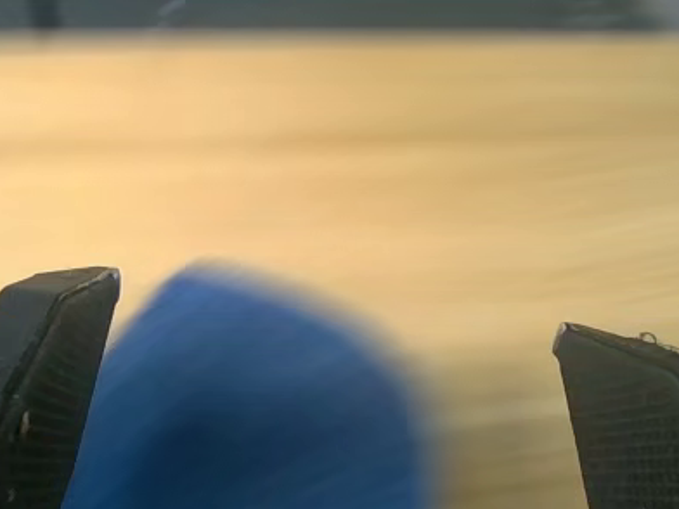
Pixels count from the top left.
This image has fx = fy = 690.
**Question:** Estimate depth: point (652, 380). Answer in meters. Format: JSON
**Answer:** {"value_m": 0.082}

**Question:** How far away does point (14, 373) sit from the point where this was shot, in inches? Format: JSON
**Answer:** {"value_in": 2.6}

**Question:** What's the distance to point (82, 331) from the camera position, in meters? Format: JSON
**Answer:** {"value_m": 0.083}

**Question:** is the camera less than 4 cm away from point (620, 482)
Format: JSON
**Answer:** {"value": false}

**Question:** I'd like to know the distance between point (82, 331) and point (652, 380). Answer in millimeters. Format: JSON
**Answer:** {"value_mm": 69}

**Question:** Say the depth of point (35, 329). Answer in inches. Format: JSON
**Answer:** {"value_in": 2.8}

